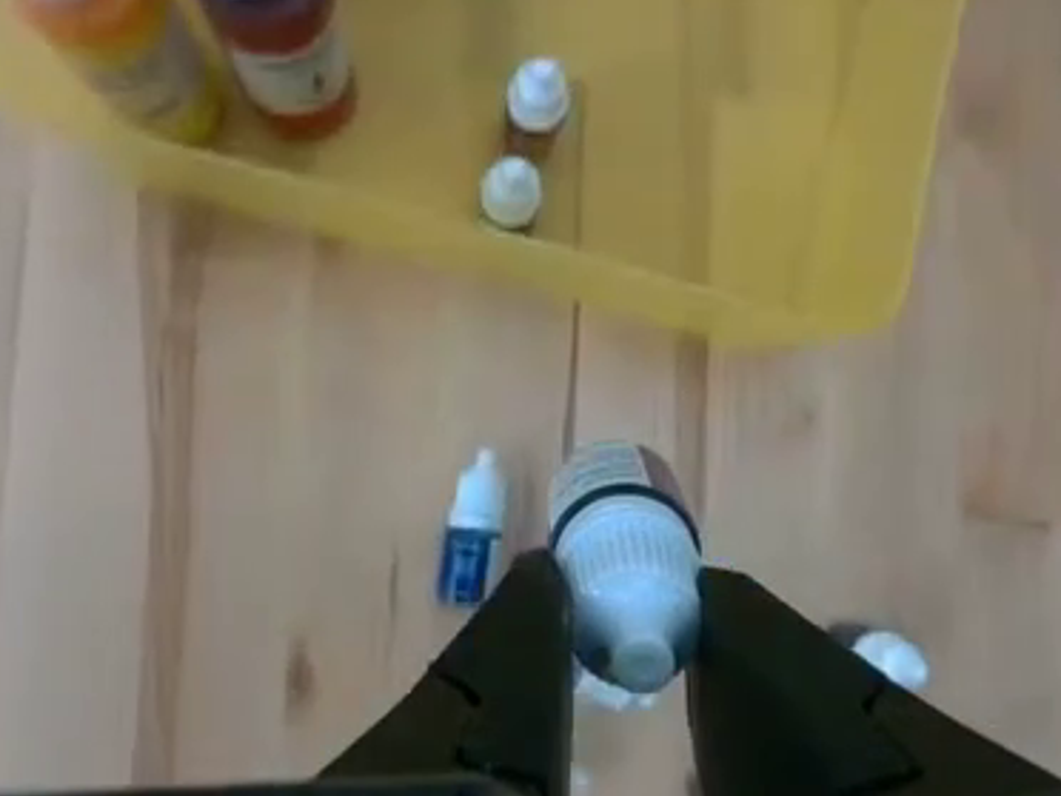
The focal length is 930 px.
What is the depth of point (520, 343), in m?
0.301
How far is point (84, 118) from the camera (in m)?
0.271
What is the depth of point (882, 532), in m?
0.308
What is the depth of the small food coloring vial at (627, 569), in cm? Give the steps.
Actual size ≈ 1.5 cm
Opposite edges: (568, 583), (699, 553)
Size in pixels = √((699 − 568)² + (583 − 553)²) = 134 px
Depth = focal length × actual size / size in pixels = 930 × 1.5 / 134 = 10.4 cm
